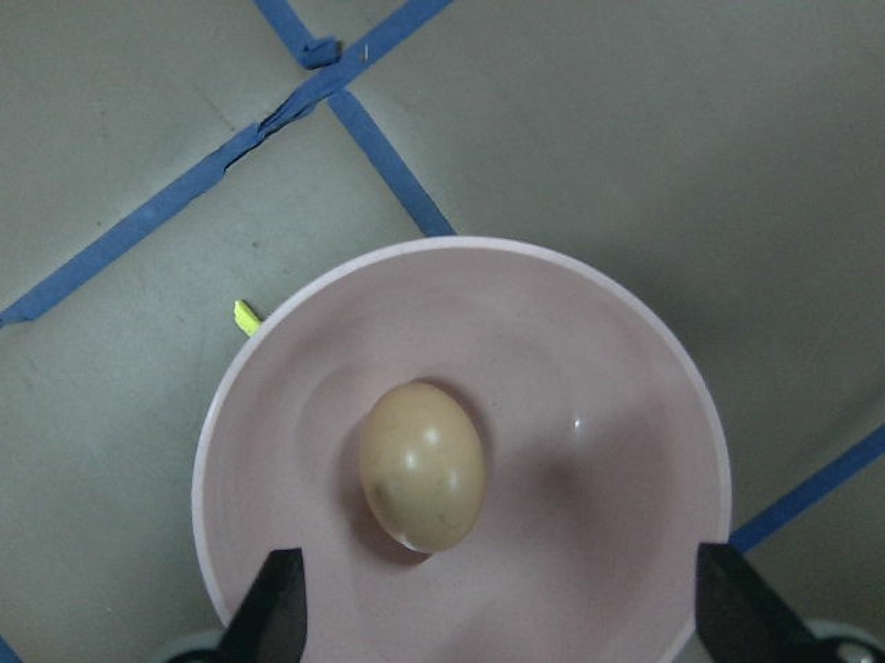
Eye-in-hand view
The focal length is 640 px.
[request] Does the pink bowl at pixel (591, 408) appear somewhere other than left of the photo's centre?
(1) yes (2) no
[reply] (1)
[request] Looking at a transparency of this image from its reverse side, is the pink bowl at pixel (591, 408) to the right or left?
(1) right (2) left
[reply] (2)
